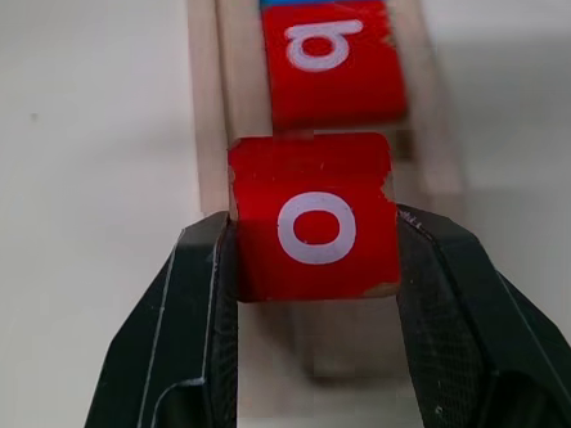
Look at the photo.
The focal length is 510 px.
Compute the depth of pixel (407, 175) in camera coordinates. 5.1 in.
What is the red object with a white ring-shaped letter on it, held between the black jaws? A red letter block
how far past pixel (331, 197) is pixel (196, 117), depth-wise Approximately 1.5 in.
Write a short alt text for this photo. Gripper holding a red letter block over a wooden tray
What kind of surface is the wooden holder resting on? It is resting on a plain, pale surface that looks white or light grey.
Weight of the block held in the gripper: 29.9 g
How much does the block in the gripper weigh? The block in the gripper weighs 29.9 g.
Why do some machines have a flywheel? A flywheel stores energy as it spins, which helps keep the machine's speed steady.
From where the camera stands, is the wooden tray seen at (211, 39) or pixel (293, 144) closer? That would be pixel (293, 144).
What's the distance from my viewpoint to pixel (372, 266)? It's roughly 3.7 in from the lens.
